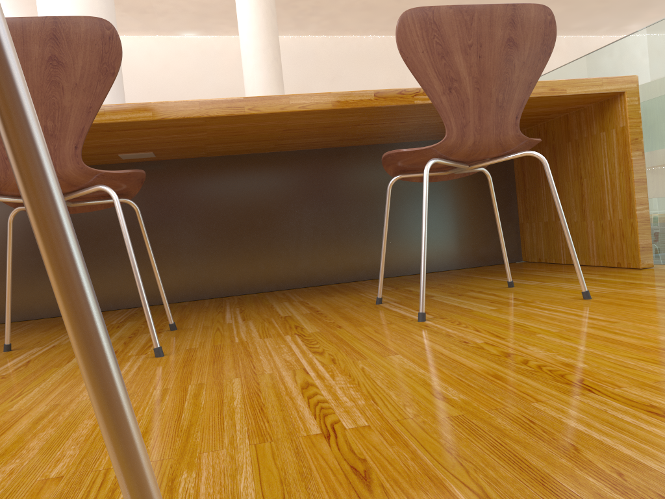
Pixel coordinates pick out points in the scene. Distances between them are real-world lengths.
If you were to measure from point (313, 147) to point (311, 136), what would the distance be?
0.89 ft

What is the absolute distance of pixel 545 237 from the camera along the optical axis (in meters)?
2.33

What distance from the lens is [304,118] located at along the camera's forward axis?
1708 millimetres

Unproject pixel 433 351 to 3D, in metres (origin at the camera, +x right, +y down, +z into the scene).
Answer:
(0.17, 0.17, 0.97)

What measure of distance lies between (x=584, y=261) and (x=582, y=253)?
0.10 ft

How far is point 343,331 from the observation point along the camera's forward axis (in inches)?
49.3

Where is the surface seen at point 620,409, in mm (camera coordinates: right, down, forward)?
(305, 169, 609)

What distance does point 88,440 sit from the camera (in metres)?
0.69

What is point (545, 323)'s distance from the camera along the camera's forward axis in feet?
3.65

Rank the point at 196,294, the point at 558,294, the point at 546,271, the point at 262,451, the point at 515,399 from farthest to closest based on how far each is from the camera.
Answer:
1. the point at 196,294
2. the point at 546,271
3. the point at 558,294
4. the point at 515,399
5. the point at 262,451

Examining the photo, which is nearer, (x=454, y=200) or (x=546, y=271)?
(x=546, y=271)

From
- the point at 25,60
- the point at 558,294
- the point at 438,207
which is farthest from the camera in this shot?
the point at 438,207

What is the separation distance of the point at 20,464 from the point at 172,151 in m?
1.57

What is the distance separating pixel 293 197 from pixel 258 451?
1.79 meters

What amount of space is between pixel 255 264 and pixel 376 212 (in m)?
0.55

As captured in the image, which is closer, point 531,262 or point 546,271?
point 546,271

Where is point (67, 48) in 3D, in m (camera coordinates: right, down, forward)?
(-0.52, -0.39, 1.13)

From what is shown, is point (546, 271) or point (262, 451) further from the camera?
point (546, 271)

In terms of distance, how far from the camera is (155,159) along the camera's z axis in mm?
2203

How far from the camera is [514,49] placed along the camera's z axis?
1.31 m

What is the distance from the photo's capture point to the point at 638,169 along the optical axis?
5.93 ft

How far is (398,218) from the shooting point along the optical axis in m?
2.42

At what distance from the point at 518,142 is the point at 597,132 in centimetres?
76
